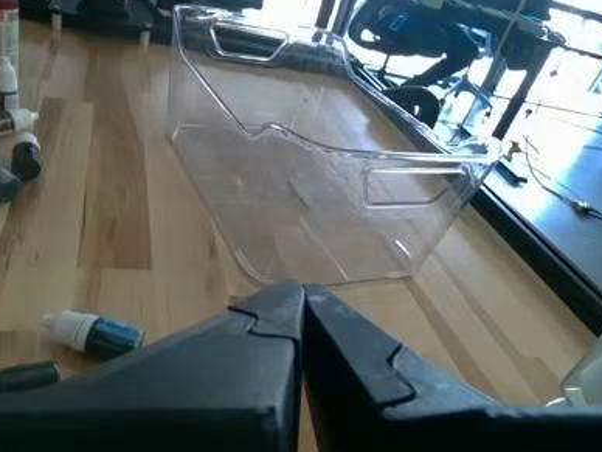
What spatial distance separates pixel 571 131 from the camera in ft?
13.40

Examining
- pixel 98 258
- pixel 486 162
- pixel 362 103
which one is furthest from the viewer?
pixel 362 103

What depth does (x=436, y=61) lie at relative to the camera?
318.3cm

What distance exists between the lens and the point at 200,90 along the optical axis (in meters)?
0.35

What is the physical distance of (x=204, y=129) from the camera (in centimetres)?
39.8

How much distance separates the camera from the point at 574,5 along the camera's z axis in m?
3.92

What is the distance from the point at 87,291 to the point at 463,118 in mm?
3623

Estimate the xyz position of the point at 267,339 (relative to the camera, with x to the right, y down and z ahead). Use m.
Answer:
(-0.005, 0.017, 0.076)

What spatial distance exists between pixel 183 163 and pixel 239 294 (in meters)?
0.15

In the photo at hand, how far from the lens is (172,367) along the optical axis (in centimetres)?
6.0

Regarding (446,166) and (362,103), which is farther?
(362,103)

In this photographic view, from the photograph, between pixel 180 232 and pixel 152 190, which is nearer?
pixel 180 232

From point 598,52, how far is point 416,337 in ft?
15.35

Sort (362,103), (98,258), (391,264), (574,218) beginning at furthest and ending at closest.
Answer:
(574,218) → (362,103) → (391,264) → (98,258)

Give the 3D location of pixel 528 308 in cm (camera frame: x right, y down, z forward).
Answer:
(16.9, 6.1, 39.2)

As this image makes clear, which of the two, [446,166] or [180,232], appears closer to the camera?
[446,166]

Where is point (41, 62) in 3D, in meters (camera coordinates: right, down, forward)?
(-0.266, -0.166, 0.486)

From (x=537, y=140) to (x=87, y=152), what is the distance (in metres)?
3.79

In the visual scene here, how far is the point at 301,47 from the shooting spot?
74.8cm

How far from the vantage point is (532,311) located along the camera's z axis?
0.39m

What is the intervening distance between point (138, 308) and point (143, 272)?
2.9 cm

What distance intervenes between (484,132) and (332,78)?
295.5 cm

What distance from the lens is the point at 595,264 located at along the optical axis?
7.716 ft
